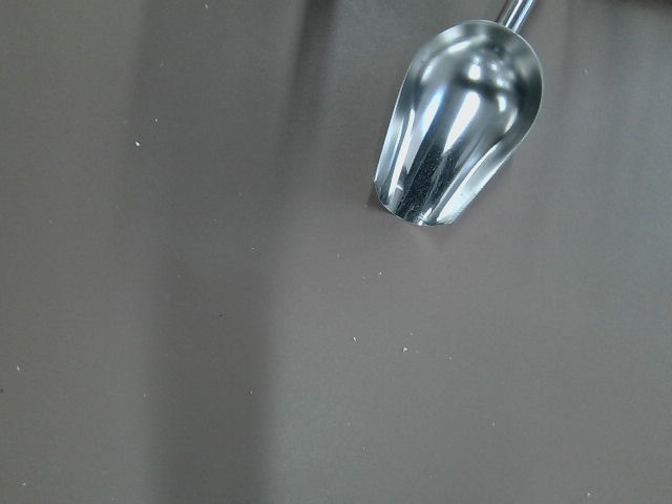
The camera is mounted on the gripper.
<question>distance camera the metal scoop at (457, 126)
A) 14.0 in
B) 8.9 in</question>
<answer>A) 14.0 in</answer>
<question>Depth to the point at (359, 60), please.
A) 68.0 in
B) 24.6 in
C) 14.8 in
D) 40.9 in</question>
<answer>C) 14.8 in</answer>
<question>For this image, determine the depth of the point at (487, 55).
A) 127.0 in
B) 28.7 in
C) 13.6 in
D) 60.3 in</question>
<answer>C) 13.6 in</answer>
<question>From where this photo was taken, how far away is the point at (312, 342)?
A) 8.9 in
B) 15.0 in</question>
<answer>B) 15.0 in</answer>
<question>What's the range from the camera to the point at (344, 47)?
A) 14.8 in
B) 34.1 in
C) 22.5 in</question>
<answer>A) 14.8 in</answer>
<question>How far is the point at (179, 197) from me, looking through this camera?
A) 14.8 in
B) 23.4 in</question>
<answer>A) 14.8 in</answer>
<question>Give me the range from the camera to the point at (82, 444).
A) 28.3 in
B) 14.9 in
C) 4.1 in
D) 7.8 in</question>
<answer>B) 14.9 in</answer>
